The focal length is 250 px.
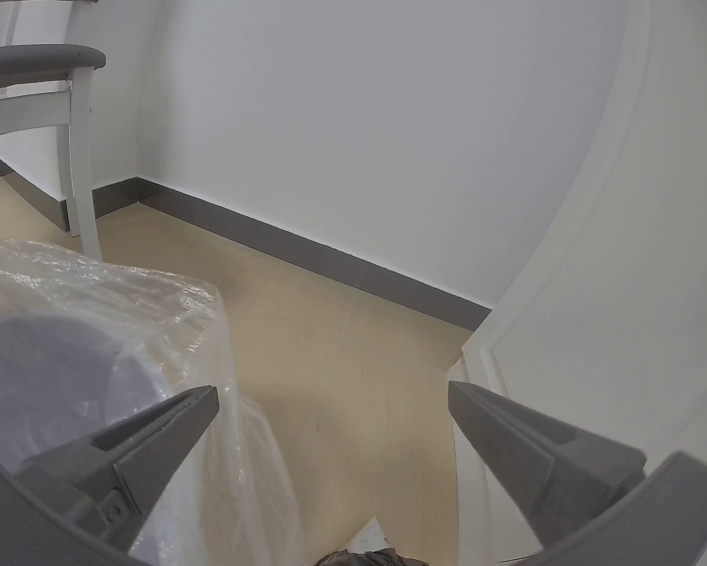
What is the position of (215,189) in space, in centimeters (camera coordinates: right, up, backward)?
(-38.7, 26.0, -61.5)

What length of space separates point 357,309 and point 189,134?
26.48 inches

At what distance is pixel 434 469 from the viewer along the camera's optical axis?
1.223 feet

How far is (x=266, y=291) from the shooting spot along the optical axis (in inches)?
22.82

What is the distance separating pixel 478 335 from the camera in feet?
1.560

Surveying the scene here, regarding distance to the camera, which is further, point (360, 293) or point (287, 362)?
point (360, 293)

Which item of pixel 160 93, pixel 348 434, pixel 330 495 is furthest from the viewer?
pixel 160 93

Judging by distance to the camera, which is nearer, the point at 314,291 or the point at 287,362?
the point at 287,362

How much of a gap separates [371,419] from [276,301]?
325mm

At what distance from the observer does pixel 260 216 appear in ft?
2.116

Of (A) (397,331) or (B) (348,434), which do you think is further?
(A) (397,331)

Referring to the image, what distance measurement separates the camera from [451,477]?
0.367 m

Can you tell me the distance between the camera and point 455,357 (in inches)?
24.74

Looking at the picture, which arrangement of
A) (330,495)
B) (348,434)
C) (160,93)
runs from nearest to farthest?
(330,495)
(348,434)
(160,93)

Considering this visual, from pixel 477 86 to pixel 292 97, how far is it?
16.36 inches

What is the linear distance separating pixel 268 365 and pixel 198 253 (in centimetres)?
37.7

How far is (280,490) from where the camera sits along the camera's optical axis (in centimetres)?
27.9

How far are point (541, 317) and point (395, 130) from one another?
459mm

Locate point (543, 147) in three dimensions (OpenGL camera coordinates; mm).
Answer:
(451, 302, -459)

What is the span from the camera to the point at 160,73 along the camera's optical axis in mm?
436

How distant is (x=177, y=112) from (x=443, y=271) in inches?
34.05

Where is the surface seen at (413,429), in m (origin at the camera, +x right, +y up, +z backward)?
(0.114, -0.270, -0.429)

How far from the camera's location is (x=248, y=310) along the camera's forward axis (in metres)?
0.514
